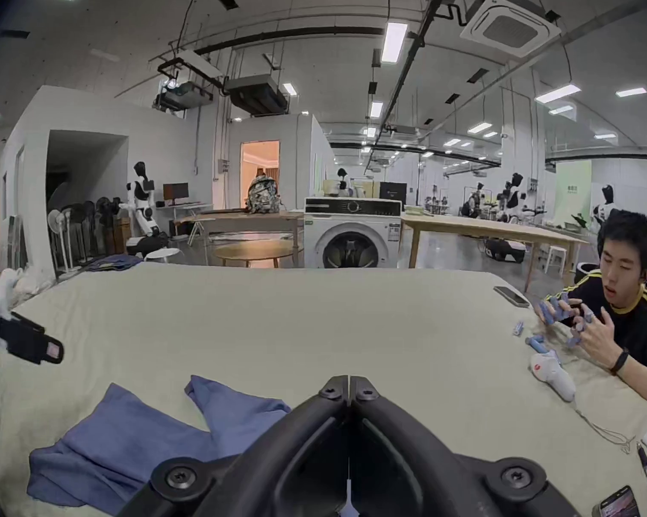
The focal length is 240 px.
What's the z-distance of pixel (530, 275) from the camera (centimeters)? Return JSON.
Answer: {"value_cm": 197}
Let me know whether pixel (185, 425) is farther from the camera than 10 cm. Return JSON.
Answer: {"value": true}
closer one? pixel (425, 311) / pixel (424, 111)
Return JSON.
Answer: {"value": "pixel (425, 311)"}
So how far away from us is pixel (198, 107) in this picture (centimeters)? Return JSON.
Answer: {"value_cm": 517}
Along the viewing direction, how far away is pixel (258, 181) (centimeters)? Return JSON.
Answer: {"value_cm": 171}
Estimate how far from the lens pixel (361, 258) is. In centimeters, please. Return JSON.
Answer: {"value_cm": 156}
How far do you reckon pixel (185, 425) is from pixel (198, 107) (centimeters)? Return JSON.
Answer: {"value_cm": 723}
